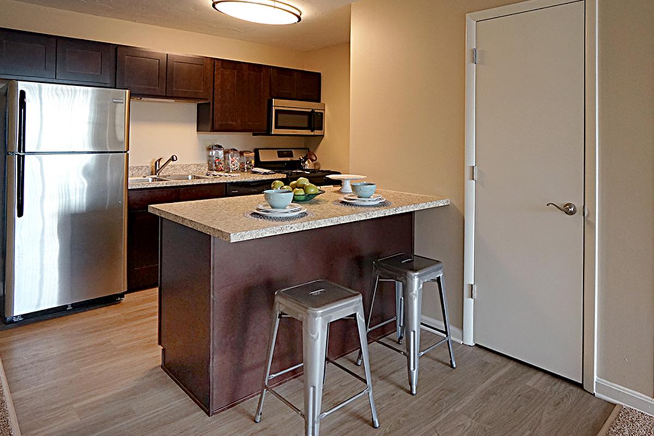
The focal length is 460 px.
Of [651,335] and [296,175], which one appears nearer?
[651,335]

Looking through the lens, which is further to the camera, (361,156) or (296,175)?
(296,175)

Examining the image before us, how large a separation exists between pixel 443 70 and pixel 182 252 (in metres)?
1.99

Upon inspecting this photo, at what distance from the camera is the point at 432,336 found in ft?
10.2

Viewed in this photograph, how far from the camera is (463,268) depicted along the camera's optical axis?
9.65ft

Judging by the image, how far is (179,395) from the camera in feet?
7.64

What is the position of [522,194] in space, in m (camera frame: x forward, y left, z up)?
(2.60, -1.12, 0.14)

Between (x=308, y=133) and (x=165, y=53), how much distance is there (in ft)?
5.67

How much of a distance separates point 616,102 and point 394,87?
148 centimetres

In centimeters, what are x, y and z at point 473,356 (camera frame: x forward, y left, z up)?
(279, -90, -85)

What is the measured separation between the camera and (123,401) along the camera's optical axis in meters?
2.27

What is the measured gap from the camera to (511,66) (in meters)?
2.60

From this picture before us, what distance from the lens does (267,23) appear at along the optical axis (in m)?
3.42

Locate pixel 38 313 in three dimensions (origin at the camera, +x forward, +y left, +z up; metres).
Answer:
(3.29, 2.08, -0.69)

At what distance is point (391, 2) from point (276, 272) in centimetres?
216

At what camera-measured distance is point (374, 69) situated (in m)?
3.44

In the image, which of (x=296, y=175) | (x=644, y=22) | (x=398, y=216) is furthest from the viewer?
(x=296, y=175)

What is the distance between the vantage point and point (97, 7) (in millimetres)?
3713

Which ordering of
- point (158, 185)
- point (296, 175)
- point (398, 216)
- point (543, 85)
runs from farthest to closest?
point (296, 175)
point (158, 185)
point (398, 216)
point (543, 85)

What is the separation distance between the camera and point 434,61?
9.92ft

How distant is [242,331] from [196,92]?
110 inches

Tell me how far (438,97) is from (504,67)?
48 centimetres

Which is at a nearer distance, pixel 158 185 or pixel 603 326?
pixel 603 326
